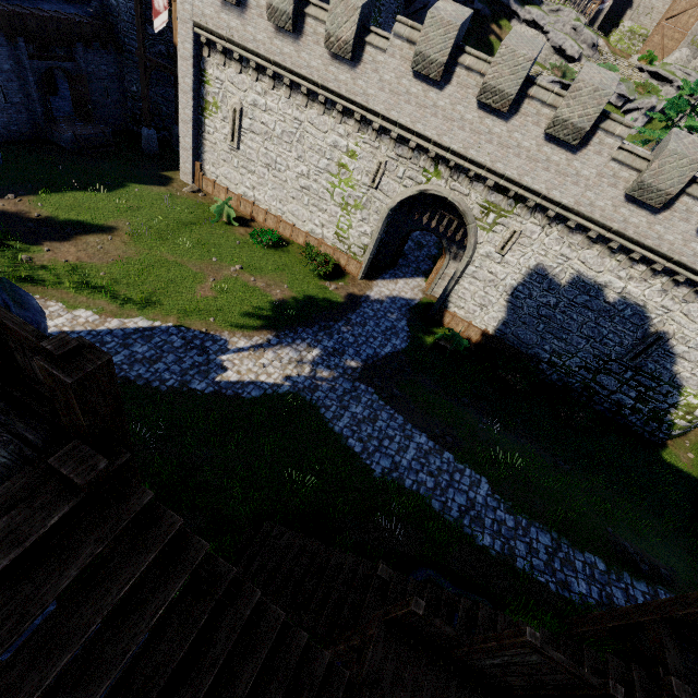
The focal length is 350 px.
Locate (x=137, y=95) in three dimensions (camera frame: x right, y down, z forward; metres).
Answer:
(-14.35, -17.24, 23.73)

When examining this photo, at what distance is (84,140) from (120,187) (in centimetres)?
467

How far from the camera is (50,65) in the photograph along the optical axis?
19547 millimetres

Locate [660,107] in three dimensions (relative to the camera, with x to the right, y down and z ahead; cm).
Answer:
(3192, -2477, 3578)

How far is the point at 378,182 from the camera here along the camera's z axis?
1809cm

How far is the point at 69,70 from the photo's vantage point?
2039cm

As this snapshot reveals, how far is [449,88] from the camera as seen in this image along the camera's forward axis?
14.4m

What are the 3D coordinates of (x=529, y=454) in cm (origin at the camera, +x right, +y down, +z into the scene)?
(793, 462, 1534)

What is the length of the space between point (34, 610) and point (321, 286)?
18.3 m

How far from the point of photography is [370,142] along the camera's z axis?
56.7 ft

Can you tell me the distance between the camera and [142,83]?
2130cm

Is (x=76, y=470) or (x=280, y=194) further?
(x=280, y=194)

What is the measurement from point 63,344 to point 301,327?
14576 mm

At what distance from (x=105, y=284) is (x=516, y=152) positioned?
60.5 ft

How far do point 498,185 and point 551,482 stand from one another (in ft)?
42.4

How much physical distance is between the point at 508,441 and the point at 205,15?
965 inches

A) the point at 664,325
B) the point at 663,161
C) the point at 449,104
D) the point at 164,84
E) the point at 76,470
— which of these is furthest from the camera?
the point at 164,84

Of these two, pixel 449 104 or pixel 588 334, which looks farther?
pixel 588 334

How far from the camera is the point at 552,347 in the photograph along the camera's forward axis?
1920 centimetres

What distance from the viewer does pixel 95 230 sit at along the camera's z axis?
55.9 ft

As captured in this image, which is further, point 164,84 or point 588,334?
point 164,84

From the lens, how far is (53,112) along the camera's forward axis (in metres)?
21.9

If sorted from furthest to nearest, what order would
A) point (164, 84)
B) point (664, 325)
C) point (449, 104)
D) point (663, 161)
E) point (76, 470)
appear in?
point (164, 84)
point (664, 325)
point (449, 104)
point (663, 161)
point (76, 470)
